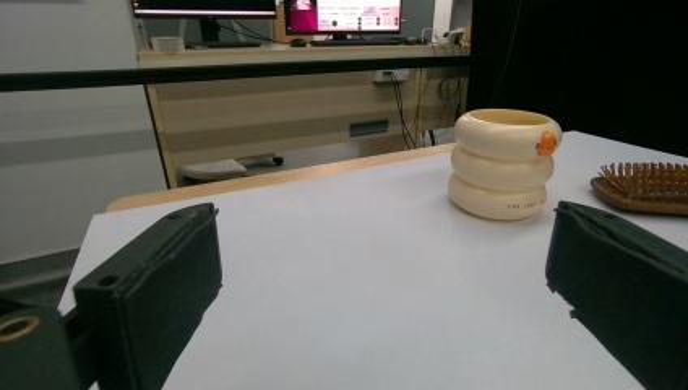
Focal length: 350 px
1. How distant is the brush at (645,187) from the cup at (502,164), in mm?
180 mm
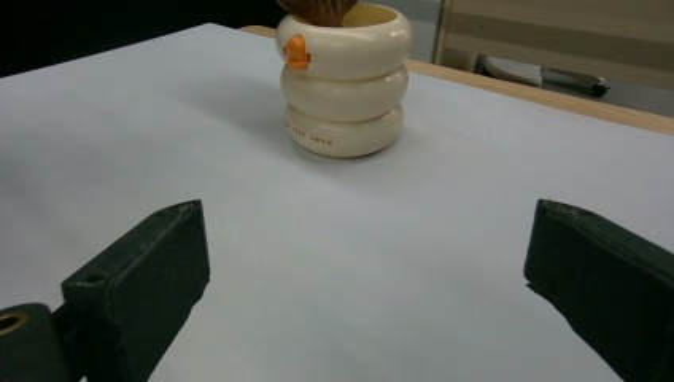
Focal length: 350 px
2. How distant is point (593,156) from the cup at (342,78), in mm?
220 mm
